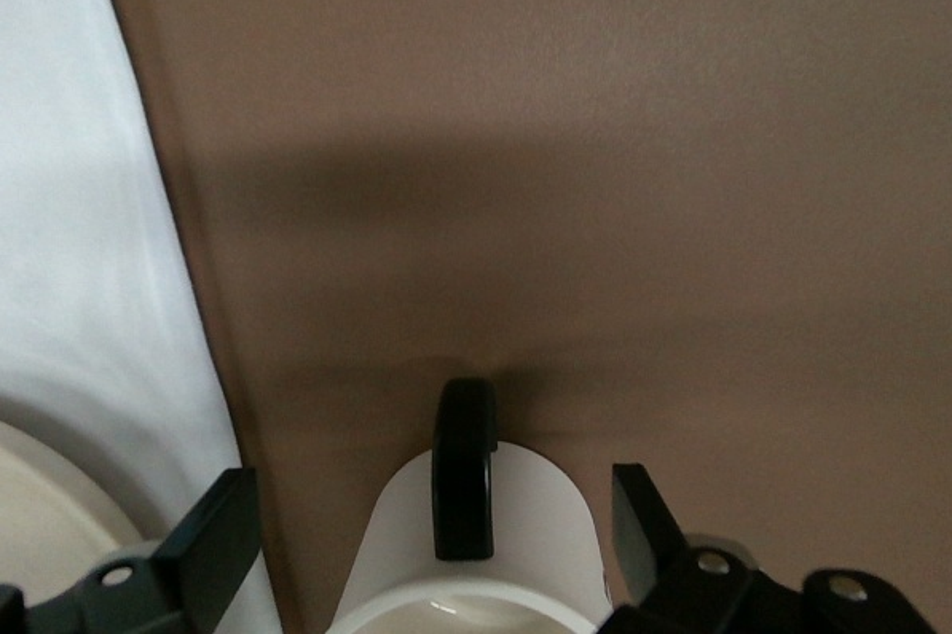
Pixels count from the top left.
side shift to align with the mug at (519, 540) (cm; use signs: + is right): 2.4
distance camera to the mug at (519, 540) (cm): 18.5
